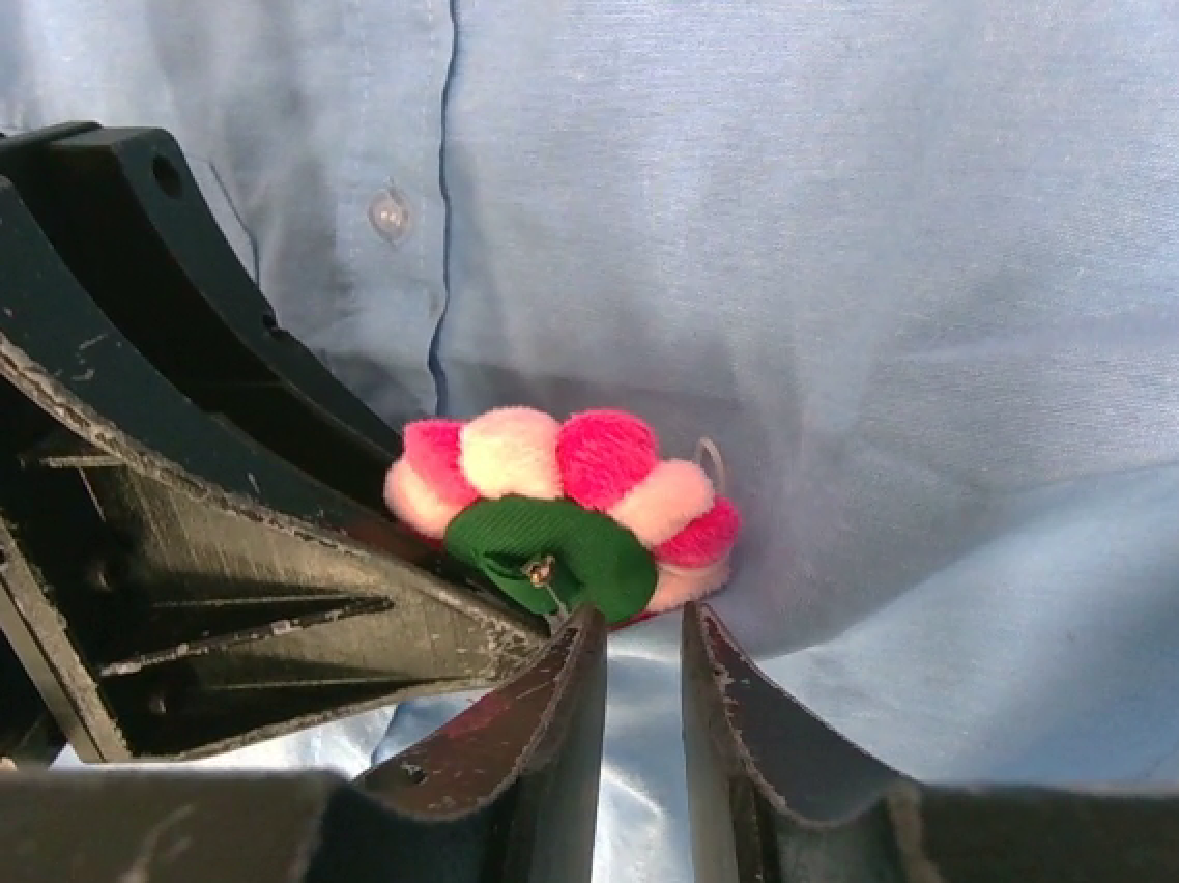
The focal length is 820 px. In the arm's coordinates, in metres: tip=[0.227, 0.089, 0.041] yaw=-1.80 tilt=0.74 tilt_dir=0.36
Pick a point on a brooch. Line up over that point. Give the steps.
Brooch: at (560, 519)
Spot straight below the gripper: (656, 603)
Error right in the image ≈ -0.014 m
Error up in the image ≈ 0.017 m
Image right, in the arm's axes = (cos(yaw), sin(yaw)) = (cos(-1.80), sin(-1.80)) = (-0.227, -0.974)
Image up, in the arm's axes = (-sin(yaw), cos(yaw)) = (0.974, -0.227)
Move = error right × image right + error up × image up = -0.014 × (-0.227, -0.974) + 0.017 × (0.974, -0.227) = (0.020, 0.010) m
Target = tip + move = (0.227, 0.089) + (0.020, 0.010) = (0.247, 0.099) m
Distance to move = √(0.020² + 0.010²) = 0.022 m
Lined up before moving (within 0.02 m)? 0.022 ≥ 0.02, so no
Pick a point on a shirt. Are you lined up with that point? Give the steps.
Shirt: at (933, 311)
Spot straight below the gripper: (656, 603)
Error right in the image ≈ 0.043 m
Error up in the image ≈ 0.054 m
Image right, in the arm's axes = (cos(yaw), sin(yaw)) = (cos(-1.80), sin(-1.80)) = (-0.227, -0.974)
Image up, in the arm's axes = (-sin(yaw), cos(yaw)) = (0.974, -0.227)
Move = error right × image right + error up × image up = 0.043 × (-0.227, -0.974) + 0.054 × (0.974, -0.227) = (0.043, -0.054) m
Target = tip + move = (0.227, 0.089) + (0.043, -0.054) = (0.270, 0.035) m
Distance to move = √(0.043² + (-0.054)²) = 0.069 m
Lined up (within 0.02 m)? 0.069 ≥ 0.02, so no
